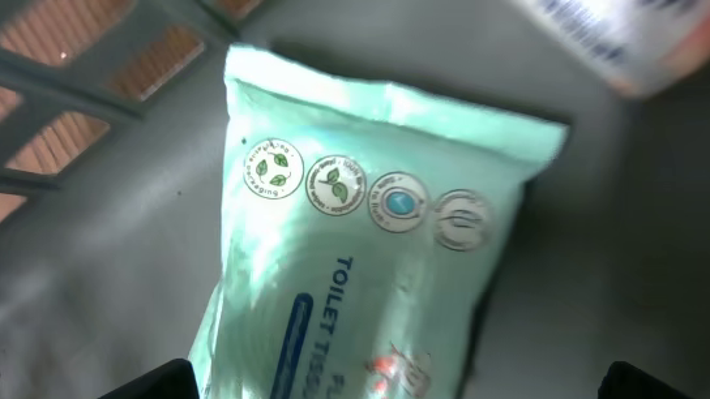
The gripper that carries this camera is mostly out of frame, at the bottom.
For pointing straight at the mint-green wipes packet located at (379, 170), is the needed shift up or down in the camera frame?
Up
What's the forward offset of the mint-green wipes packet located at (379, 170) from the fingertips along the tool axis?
~3.1 centimeters
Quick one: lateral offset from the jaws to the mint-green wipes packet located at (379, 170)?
0.3 centimeters left
